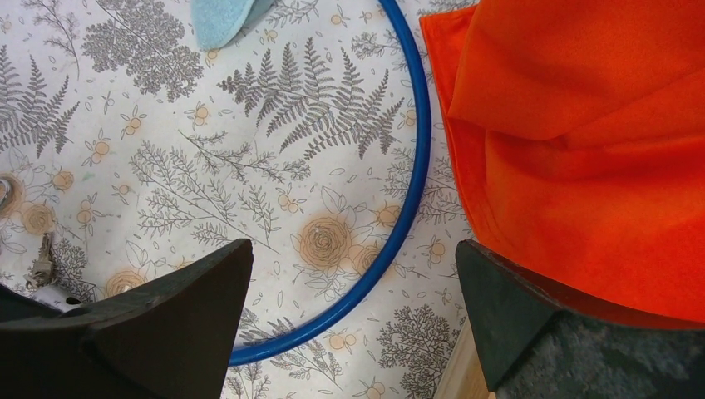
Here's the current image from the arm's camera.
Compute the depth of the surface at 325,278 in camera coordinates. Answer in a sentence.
That's 0.284 m.
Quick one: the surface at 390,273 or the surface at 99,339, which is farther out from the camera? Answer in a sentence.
The surface at 390,273 lies farther out.
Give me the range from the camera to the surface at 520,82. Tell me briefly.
Somewhere near 0.191 m.
